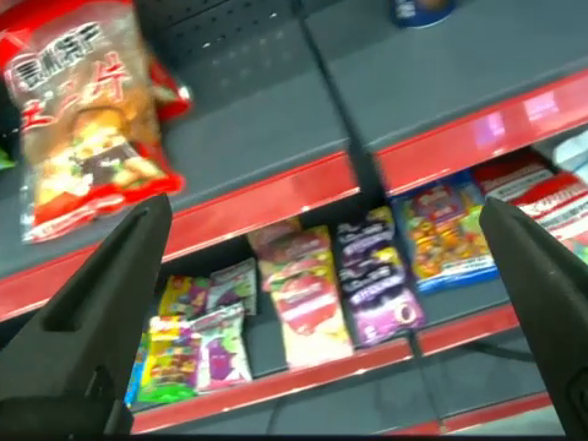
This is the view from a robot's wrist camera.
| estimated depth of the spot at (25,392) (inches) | 2.6 |
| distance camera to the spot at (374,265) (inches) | 28.2 |
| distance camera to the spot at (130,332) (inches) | 3.8 |
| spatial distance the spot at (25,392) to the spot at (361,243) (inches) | 27.8 |
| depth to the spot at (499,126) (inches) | 12.6 |
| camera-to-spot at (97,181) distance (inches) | 15.2 |
